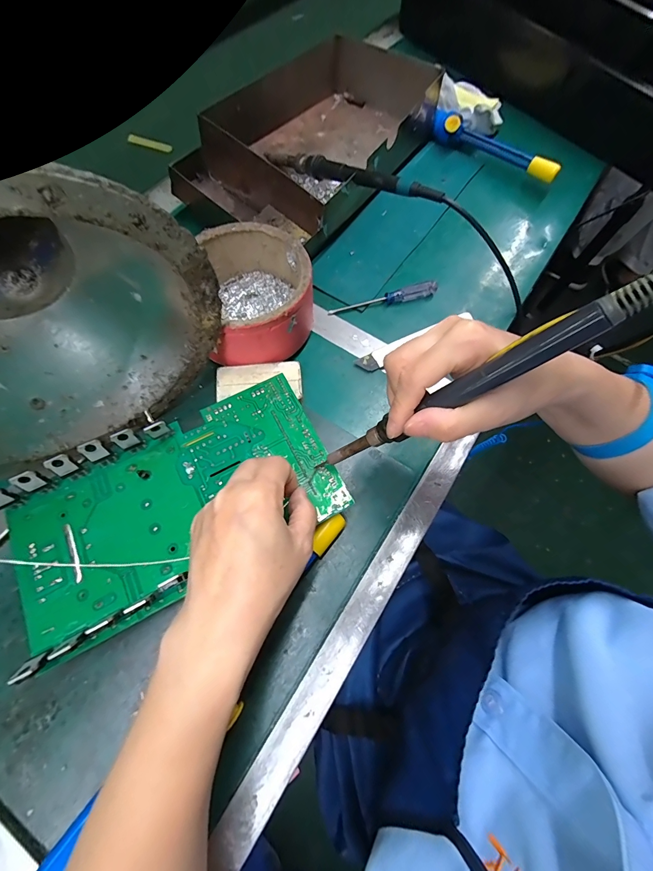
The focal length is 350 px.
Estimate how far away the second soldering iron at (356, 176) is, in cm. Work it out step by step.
Opposite edges: (269, 154), (445, 202)
Actual size parallel to the image plane ≈ 19.5 cm
Size in the image = √((445 − 269)² + (202 − 154)²) = 182 px
Depth = focal length × actual size ÷ size in the image = 350 × 19.5 ÷ 182 = 37.5 cm
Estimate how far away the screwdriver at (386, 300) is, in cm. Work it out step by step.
Opposite edges: (327, 312), (437, 287)
Actual size parallel to the image plane ≈ 11.8 cm
Size in the image = √((437 − 327)² + (312 − 287)²) = 113 px
Depth = focal length × actual size ÷ size in the image = 350 × 11.8 ÷ 113 = 36.5 cm
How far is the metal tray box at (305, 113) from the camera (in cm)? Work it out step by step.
Opposite edges: (383, 49), (216, 225)
Actual size parallel to the image plane ≈ 28.9 cm
Size in the image = √((383 − 216)² + (225 − 49)²) = 243 px
Depth = focal length × actual size ÷ size in the image = 350 × 28.9 ÷ 243 = 41.6 cm
